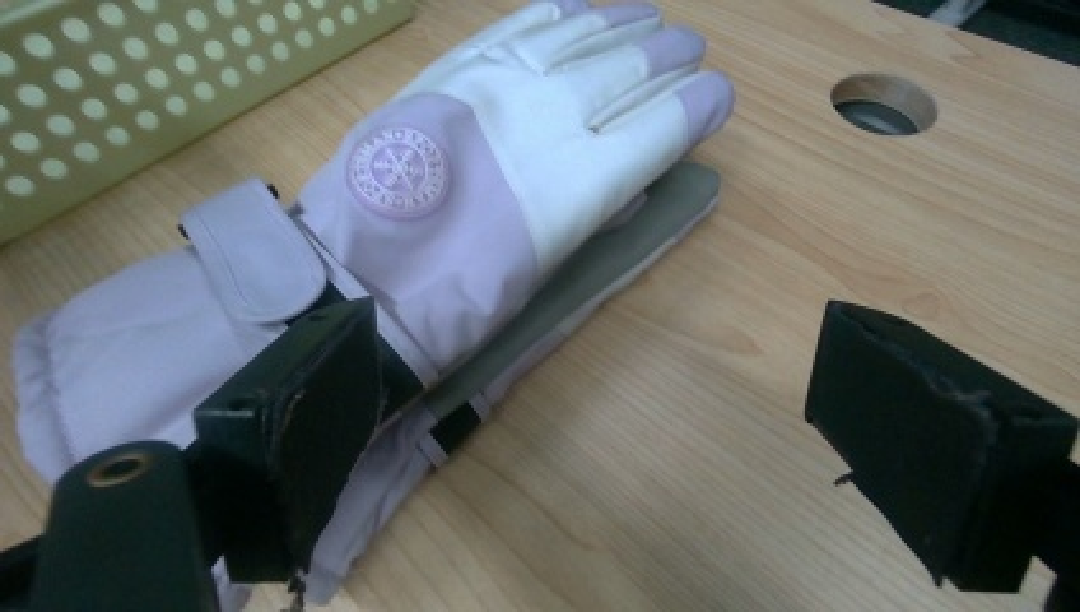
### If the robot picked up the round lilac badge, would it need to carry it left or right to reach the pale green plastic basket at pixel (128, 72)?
Left

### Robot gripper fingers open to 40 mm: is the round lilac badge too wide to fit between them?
No

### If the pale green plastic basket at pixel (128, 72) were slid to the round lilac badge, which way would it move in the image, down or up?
Down

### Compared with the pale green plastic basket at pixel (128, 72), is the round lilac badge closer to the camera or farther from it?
Closer

